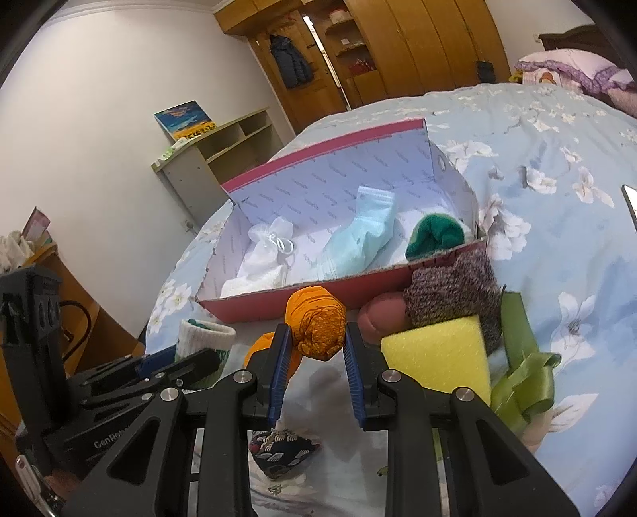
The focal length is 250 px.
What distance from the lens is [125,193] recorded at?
1.067 metres

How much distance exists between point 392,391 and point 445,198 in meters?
0.242

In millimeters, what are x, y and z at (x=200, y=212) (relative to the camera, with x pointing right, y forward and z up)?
(-795, 1492, 372)

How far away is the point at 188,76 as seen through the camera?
4.740ft

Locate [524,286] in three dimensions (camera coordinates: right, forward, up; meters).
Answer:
(0.161, 0.141, -0.015)

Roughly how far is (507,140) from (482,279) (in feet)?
1.309

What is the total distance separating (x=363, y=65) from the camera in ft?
7.343

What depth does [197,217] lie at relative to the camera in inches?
60.26

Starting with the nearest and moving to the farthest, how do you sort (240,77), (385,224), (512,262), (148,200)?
1. (512,262)
2. (385,224)
3. (148,200)
4. (240,77)

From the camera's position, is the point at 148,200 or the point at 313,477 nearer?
the point at 313,477

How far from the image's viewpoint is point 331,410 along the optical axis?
160 mm

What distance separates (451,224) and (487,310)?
6.2cm

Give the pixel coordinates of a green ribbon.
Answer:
[522,369]

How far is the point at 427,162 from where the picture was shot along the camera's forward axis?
256 mm

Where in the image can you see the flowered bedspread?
[557, 222]

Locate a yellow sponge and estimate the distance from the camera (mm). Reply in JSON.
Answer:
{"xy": [437, 358], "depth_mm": 123}

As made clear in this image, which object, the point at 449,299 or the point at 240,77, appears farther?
the point at 240,77

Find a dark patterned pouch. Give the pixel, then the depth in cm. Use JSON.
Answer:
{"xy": [278, 451], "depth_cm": 12.5}

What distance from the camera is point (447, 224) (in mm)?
149

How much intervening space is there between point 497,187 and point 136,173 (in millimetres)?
1693

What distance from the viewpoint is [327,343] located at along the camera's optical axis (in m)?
0.111

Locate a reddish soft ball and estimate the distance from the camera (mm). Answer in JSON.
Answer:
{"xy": [378, 319], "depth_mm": 169}
